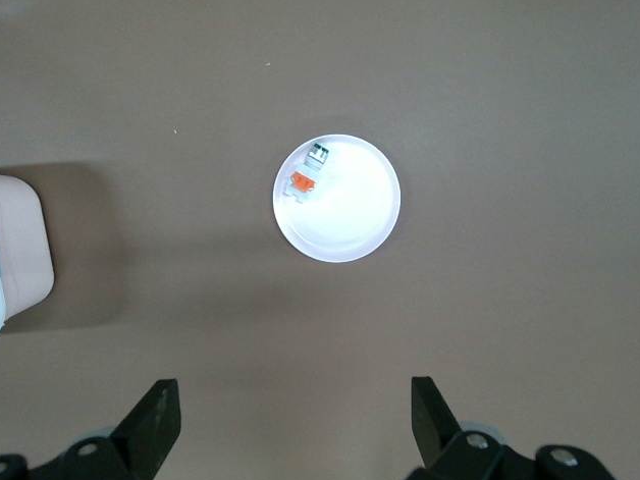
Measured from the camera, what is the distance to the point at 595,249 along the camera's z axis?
1.918 ft

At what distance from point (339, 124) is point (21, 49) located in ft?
1.559

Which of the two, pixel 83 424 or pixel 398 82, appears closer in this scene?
pixel 398 82

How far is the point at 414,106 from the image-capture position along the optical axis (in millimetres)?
566

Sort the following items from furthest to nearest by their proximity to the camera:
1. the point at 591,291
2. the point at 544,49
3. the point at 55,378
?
1. the point at 55,378
2. the point at 591,291
3. the point at 544,49

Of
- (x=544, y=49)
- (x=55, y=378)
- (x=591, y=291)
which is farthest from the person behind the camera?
(x=55, y=378)

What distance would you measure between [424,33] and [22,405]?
85.6 cm

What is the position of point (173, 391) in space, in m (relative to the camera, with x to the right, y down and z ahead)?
(-0.055, 0.057, 0.146)

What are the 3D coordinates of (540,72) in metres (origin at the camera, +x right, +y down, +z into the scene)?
(0.313, -0.237, 0.555)

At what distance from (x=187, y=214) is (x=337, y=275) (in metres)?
0.247

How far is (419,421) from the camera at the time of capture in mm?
137

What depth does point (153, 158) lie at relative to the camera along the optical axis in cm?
58.7

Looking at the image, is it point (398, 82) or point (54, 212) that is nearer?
point (398, 82)

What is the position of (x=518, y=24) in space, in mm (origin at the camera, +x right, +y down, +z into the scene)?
(277, -301, 547)

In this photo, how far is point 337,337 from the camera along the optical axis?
61.5 centimetres

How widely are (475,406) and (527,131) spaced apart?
1.405ft

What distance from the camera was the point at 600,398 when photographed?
0.615 meters

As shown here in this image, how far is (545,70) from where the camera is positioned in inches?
21.81

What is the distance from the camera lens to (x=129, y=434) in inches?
4.45

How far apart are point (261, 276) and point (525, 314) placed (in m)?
0.410

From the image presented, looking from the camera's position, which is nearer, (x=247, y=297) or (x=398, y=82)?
(x=398, y=82)

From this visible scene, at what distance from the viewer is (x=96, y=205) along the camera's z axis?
1.964 ft

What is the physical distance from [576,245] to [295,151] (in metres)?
0.441
